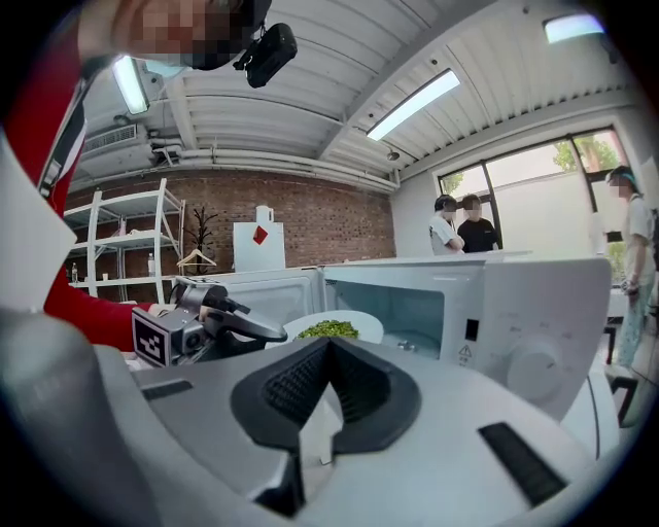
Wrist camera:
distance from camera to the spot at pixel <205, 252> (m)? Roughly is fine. 1.7 m.
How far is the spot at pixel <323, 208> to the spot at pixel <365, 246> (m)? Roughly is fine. 1.0 m.
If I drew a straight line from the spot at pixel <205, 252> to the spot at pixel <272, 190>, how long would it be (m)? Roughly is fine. 1.3 m.
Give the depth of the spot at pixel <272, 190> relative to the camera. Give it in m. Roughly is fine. 2.2 m.
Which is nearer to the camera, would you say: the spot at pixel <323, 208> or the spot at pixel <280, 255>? The spot at pixel <280, 255>.
